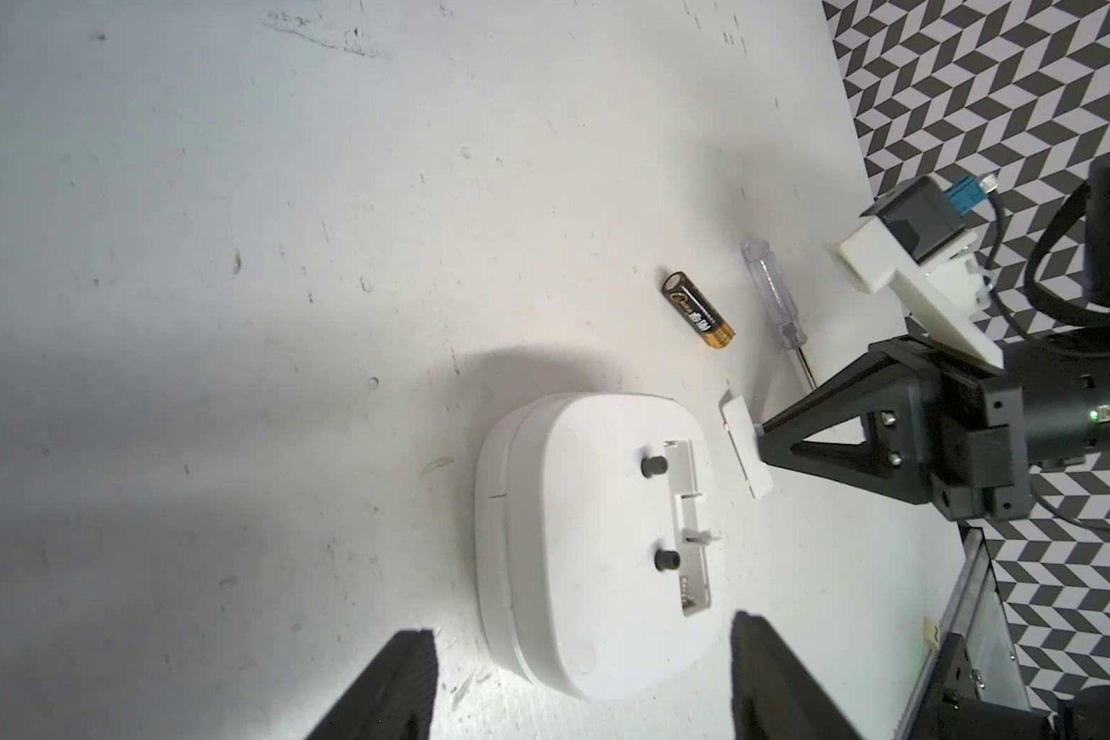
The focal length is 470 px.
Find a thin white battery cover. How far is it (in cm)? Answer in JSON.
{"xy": [745, 450], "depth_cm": 28.4}
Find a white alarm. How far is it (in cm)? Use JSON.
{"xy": [599, 548], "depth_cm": 15.2}
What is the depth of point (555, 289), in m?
0.210
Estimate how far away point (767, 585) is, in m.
0.275
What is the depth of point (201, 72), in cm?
13.6
